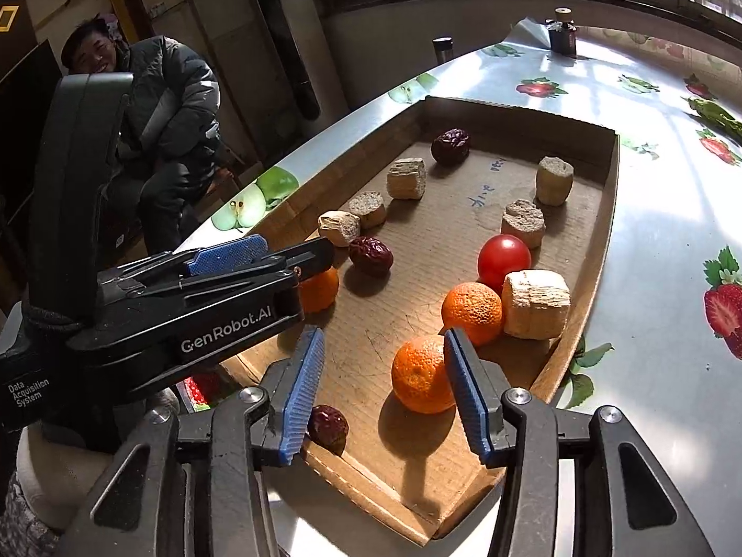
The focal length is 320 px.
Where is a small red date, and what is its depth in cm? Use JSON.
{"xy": [370, 255], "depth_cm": 19.5}
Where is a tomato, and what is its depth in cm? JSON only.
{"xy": [504, 255], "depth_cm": 15.7}
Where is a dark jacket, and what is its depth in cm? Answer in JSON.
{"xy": [176, 97], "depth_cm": 79.7}
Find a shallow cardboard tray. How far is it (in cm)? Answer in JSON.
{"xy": [408, 468], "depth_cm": 12.1}
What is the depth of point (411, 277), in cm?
19.6
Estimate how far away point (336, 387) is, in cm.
15.8
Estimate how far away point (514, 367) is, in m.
0.142
